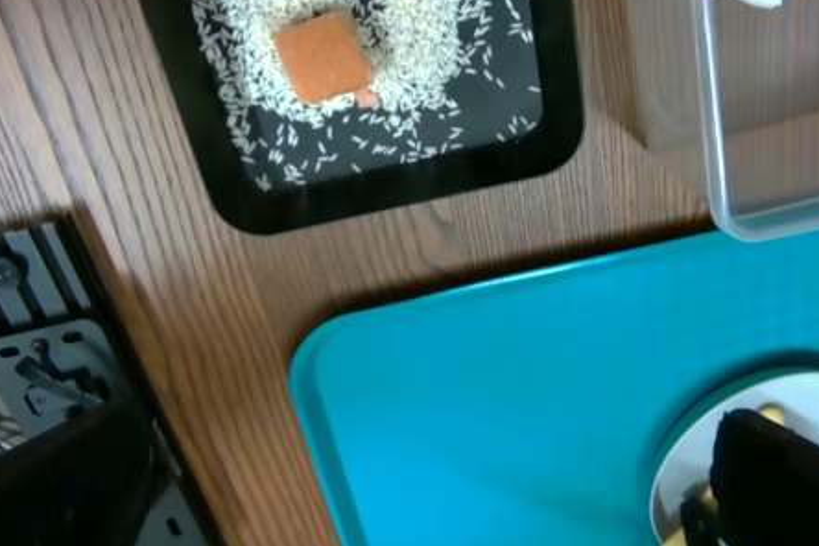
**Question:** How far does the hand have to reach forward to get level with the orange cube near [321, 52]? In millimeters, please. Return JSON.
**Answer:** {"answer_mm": 216}

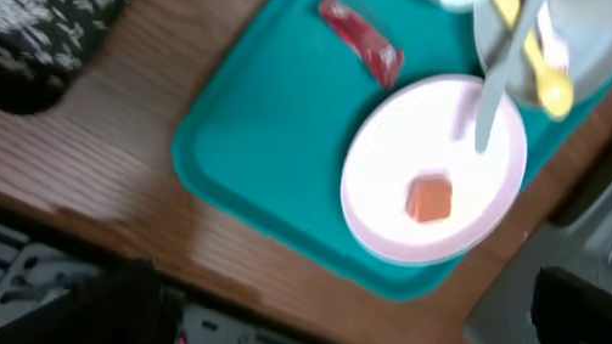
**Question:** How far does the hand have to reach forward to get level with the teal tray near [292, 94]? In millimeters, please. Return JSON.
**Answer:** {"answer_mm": 234}

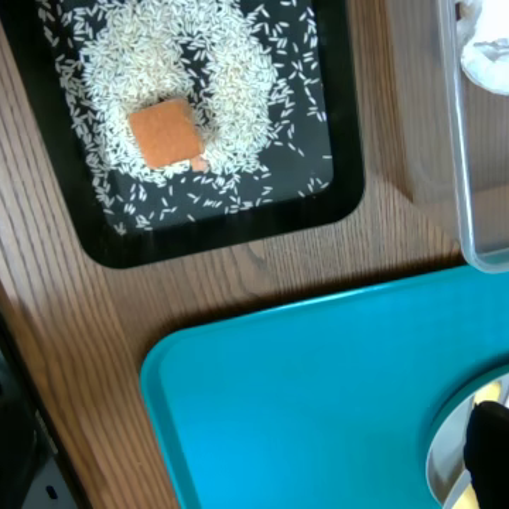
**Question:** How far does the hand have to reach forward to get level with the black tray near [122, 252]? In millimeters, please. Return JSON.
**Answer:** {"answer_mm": 222}

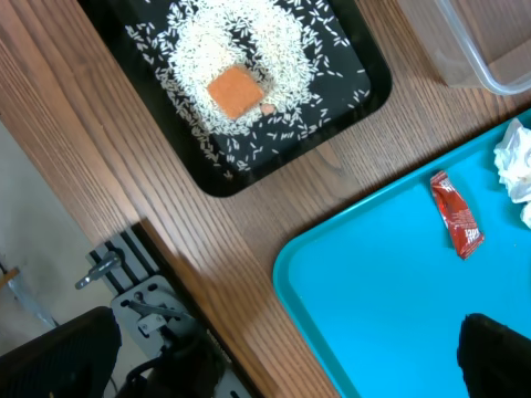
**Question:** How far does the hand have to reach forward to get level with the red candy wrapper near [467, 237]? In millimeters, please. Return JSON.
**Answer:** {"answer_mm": 212}

